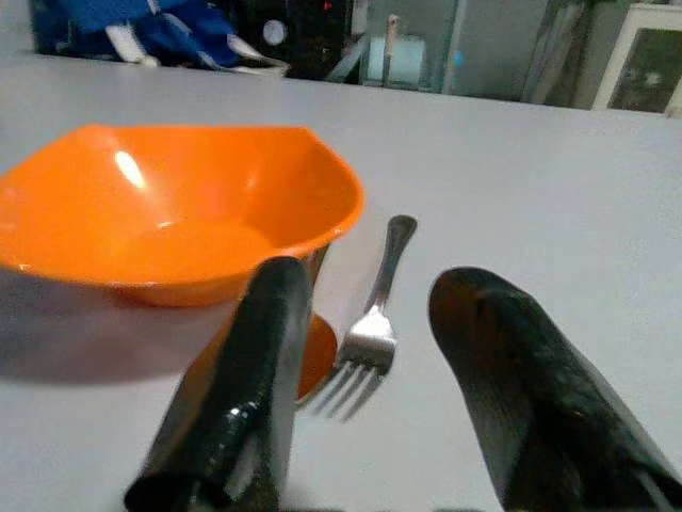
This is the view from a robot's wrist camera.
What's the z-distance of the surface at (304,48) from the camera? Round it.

Close to 0.86 m.

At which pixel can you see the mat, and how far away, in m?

This photo doesn't show any mat.

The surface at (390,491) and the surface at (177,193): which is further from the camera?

The farther one is the surface at (177,193).

